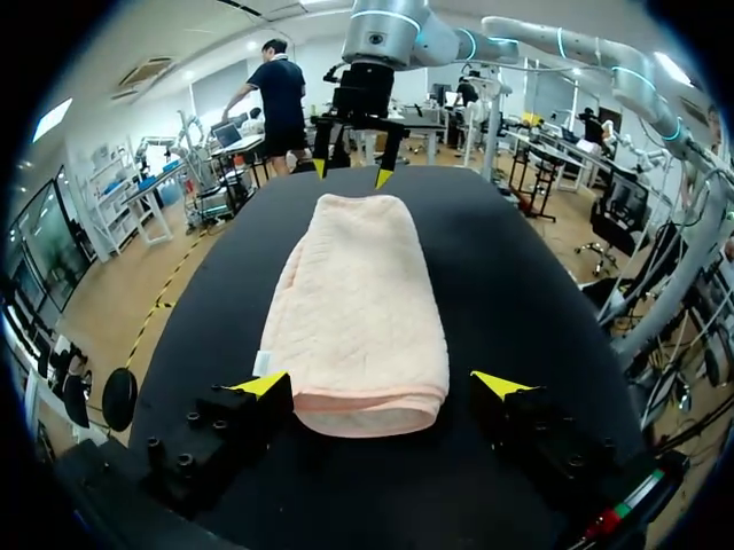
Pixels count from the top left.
Compute the norm of the vector from the towel seen at x=357, y=298 to the point at x=484, y=362.
0.15 m.

Give the 3D distance separating the point at x=479, y=277 and the point at x=457, y=155.
3.65 m.

How much larger is the depth of the point at x=457, y=155 than that of the point at x=295, y=91?
1.86 m.

which is deeper the towel seen at x=357, y=298 or the point at x=416, y=105
The point at x=416, y=105.

Would the point at x=479, y=277 be more than 0.4 m from the camera in this shot? Answer yes or no.
No.

For the log: distance between the point at x=231, y=165 and the point at x=295, y=91?
1.24 m.

How far do you reckon the point at x=525, y=127 is from the point at x=416, y=105?
1.90 m.

